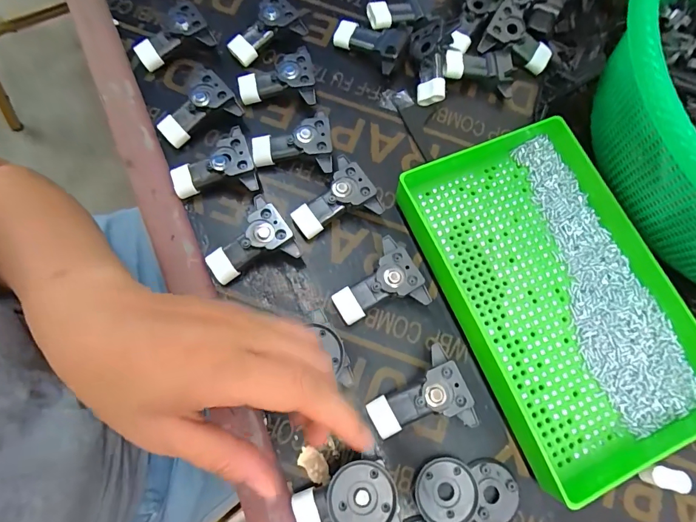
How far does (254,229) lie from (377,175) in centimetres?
11.5

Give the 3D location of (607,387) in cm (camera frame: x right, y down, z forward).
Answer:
(18.7, 9.1, 28.1)

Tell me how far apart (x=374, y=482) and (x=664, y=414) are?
211 millimetres

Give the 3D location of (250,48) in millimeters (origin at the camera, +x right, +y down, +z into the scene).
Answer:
(-87, -189, 346)

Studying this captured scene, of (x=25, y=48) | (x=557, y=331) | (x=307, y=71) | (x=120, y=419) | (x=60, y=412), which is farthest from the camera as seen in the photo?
(x=25, y=48)

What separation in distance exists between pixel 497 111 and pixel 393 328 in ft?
0.76

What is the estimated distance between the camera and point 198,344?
0.553 feet

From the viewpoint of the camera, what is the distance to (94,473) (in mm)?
264

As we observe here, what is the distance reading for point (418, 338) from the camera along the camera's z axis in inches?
11.70

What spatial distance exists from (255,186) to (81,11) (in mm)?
244

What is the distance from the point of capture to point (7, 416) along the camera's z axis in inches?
8.67

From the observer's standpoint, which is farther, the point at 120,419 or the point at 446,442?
the point at 446,442

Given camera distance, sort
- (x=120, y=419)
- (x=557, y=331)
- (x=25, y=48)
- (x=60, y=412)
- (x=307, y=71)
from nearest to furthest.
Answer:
(x=120, y=419), (x=60, y=412), (x=557, y=331), (x=307, y=71), (x=25, y=48)

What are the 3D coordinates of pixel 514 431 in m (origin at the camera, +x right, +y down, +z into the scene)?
(0.119, 0.121, 0.277)

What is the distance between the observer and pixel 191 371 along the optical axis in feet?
0.52

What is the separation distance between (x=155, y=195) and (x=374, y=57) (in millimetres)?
228

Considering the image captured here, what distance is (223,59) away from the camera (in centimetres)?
35.9

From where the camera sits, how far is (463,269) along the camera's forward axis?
303mm

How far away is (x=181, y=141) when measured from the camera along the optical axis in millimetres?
321

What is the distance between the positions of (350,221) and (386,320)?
8.6cm

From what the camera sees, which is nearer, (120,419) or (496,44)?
(120,419)

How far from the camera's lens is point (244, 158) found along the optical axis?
304mm
